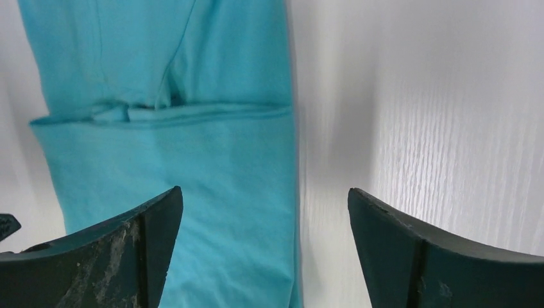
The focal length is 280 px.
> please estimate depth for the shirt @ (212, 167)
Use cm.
Looks like 21.3 cm.
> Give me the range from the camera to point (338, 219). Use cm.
That's 19.8 cm.
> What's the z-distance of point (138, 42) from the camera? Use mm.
207 mm or so.
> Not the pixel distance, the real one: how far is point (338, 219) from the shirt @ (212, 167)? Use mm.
Just about 102 mm.
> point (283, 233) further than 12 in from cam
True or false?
false
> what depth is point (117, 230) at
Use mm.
Roughly 88 mm.
